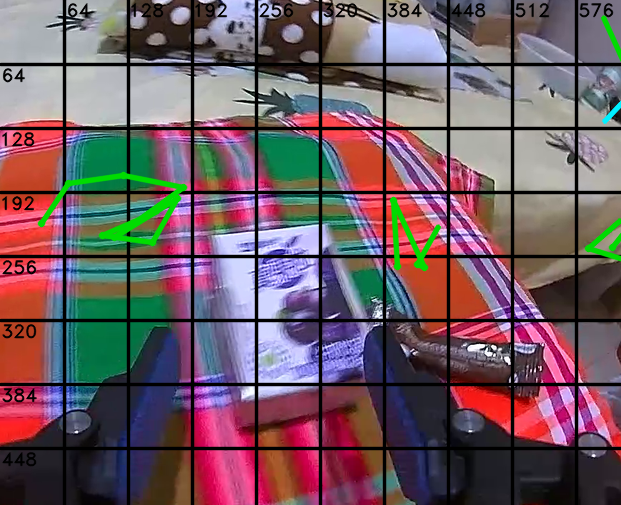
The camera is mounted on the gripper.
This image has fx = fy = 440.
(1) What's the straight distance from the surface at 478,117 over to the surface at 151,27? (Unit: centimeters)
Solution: Roughly 49.1 cm
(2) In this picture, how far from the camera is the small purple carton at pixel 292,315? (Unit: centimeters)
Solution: Roughly 15.1 cm
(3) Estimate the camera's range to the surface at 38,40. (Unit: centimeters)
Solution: Roughly 50.6 cm
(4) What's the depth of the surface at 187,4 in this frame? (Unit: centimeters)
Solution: Roughly 49.5 cm
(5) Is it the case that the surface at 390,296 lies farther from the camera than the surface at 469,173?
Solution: Nope
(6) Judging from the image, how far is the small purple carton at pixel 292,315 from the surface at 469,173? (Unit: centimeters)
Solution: Roughly 36.3 cm
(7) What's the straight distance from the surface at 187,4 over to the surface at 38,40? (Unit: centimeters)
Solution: Roughly 24.5 cm
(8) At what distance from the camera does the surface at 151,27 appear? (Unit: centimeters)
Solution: Roughly 49.1 cm
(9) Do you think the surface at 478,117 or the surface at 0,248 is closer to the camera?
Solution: The surface at 0,248
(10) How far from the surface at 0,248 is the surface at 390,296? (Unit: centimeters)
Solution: Roughly 19.3 cm
